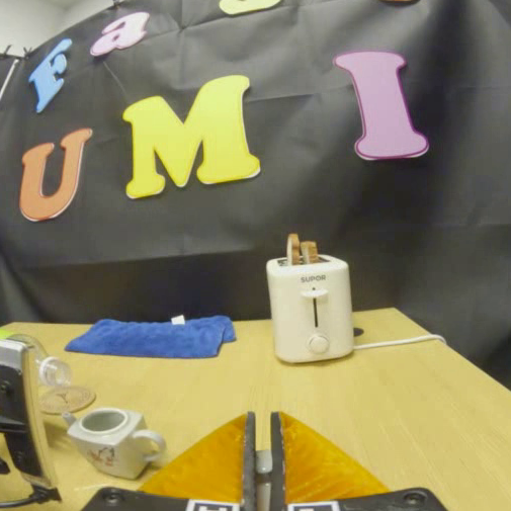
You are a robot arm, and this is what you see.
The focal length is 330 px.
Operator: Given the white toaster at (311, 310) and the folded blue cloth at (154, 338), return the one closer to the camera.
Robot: The white toaster.
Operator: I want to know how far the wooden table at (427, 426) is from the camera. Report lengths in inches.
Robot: 11.0 in.
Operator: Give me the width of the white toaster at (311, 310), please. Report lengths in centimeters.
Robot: 12.0 cm.
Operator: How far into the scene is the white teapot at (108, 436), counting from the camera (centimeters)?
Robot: 22.7 cm.
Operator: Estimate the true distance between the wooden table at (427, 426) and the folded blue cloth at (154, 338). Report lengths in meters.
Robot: 0.537 m.
